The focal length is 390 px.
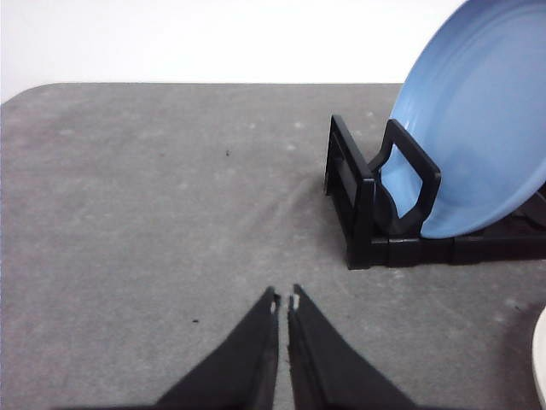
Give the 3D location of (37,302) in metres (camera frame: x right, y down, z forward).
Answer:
(-0.178, 0.071, 0.282)

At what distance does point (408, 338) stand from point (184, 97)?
487 millimetres

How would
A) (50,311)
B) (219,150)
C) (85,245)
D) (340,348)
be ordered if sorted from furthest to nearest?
(219,150)
(85,245)
(50,311)
(340,348)

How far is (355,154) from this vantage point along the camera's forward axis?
30.1 cm

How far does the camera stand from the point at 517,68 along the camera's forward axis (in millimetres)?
298

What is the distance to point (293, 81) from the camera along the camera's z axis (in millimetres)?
705

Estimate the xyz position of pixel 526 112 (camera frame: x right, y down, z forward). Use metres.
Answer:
(0.177, -0.067, 0.284)

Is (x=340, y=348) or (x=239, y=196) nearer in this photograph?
(x=340, y=348)

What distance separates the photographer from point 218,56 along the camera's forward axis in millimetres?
671

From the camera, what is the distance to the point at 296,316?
0.103 meters

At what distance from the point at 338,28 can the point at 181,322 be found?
0.560 m

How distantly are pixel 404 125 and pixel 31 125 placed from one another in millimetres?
463

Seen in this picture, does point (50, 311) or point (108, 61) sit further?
point (108, 61)

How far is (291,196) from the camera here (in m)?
0.386

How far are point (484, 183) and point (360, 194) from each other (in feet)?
0.344

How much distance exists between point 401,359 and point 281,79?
55.7 centimetres

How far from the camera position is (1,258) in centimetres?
30.0

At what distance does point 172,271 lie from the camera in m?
0.309

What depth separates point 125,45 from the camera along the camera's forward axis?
2.131 feet

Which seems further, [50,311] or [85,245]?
[85,245]

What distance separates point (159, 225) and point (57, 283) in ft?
0.286

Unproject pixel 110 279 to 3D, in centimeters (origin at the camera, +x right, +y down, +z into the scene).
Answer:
(-13.3, 5.8, 29.8)

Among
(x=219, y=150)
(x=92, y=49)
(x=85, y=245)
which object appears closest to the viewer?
(x=85, y=245)
